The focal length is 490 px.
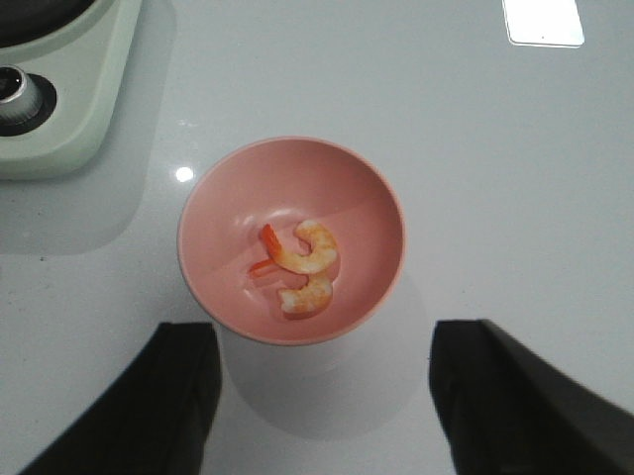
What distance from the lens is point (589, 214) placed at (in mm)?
364

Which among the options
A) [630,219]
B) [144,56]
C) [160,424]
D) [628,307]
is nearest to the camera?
[160,424]

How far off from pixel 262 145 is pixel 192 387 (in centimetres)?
23.9

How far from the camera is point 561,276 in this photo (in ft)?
1.122

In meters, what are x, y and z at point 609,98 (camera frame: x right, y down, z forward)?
(0.247, -0.107, 0.411)

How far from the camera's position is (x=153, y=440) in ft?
0.254

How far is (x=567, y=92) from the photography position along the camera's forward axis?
41.3cm

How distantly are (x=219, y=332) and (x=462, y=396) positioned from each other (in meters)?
0.249

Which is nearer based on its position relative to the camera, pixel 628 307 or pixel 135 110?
pixel 628 307

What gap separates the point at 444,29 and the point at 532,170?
15.7cm

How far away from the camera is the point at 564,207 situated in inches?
14.40

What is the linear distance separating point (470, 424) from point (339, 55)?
0.383m

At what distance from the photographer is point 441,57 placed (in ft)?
1.399

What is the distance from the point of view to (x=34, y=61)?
0.337m

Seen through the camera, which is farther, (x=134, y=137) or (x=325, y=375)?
(x=134, y=137)

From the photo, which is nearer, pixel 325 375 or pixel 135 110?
pixel 325 375

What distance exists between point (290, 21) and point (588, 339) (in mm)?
349

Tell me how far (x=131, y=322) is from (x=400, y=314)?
0.588ft

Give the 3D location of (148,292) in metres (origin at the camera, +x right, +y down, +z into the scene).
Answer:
(-0.113, 0.045, 0.333)

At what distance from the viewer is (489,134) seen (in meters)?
0.393

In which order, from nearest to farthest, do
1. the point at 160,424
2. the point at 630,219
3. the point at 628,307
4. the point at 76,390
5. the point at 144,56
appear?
the point at 160,424
the point at 76,390
the point at 628,307
the point at 630,219
the point at 144,56

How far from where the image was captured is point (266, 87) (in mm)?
409

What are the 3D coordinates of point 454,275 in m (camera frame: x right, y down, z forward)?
(0.098, 0.035, 0.341)
